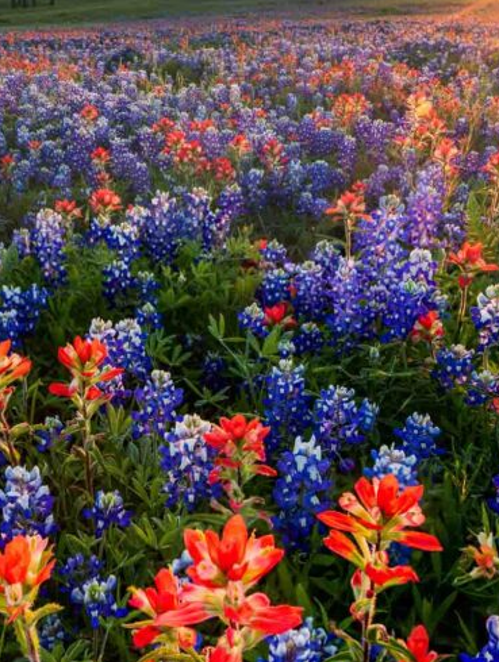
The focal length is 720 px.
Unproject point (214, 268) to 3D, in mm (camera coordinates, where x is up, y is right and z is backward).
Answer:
(455, -247, -5085)

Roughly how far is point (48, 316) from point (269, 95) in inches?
362

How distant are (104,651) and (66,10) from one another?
201 feet

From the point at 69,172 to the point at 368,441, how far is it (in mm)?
5957

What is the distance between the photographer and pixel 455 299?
4.63 metres

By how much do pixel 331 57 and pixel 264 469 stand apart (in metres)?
14.4

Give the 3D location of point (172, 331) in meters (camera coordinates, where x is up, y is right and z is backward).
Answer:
(0.01, -0.48, -4.54)

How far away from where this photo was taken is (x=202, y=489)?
9.61 ft

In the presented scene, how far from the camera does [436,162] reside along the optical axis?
679 centimetres

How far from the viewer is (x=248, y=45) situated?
61.6 ft

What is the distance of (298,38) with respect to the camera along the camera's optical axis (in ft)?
64.0

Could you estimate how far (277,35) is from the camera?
815 inches

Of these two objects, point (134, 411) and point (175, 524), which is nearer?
point (175, 524)

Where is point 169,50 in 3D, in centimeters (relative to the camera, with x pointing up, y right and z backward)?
(740, -211, -1817)

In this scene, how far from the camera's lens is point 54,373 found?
4.18 metres

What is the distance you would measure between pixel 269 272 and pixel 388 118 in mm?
7423

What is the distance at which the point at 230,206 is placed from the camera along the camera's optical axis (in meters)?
5.98

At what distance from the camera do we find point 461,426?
3.57 m

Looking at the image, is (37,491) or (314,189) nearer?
(37,491)

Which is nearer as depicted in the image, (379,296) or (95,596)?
(95,596)

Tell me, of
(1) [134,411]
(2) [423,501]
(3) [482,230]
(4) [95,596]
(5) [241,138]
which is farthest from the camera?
(5) [241,138]

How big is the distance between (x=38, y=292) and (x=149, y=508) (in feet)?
5.27

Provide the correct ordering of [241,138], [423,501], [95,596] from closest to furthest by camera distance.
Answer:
[95,596] → [423,501] → [241,138]
